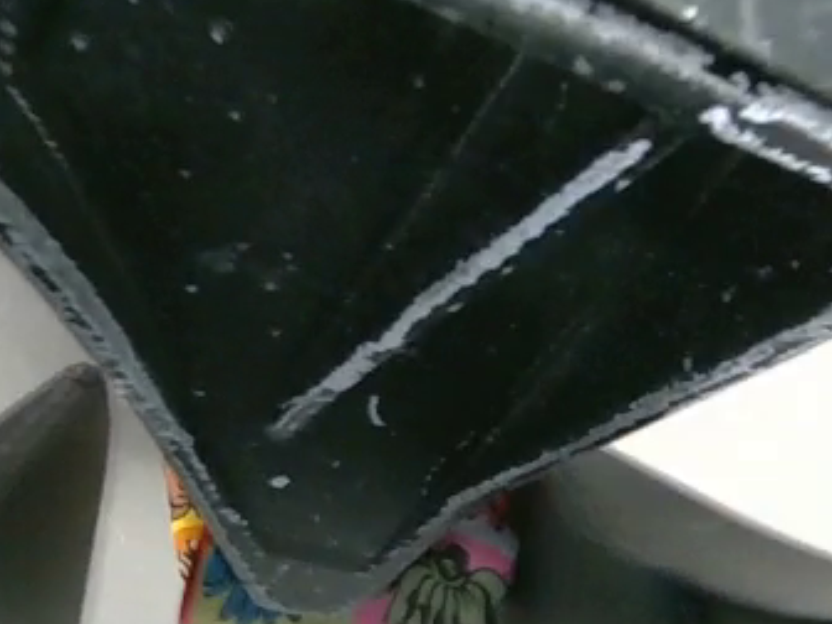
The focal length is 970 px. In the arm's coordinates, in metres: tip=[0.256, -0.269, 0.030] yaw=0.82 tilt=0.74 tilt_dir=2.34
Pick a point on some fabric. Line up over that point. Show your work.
Fabric: at (442, 607)
Where the gripper would land: (281, 388)
Error right in the image ≈ 0.016 m
Error up in the image ≈ -0.015 m
Image right, in the arm's axes = (cos(yaw), sin(yaw)) = (cos(0.82), sin(0.82)) = (0.682, 0.731)
Image up, in the arm's axes = (-sin(yaw), cos(yaw)) = (-0.731, 0.682)
Move = error right × image right + error up × image up = 0.016 × (0.682, 0.731) + (-0.015) × (-0.731, 0.682) = (0.022, 0.001) m
Goal = tip + move = (0.256, -0.269) + (0.022, 0.001) = (0.278, -0.268) m
Length of the move = √(0.022² + 0.001²) = 0.022 m
Lined up to begin with (within 0.02 m)? 0.022 ≥ 0.02, so no
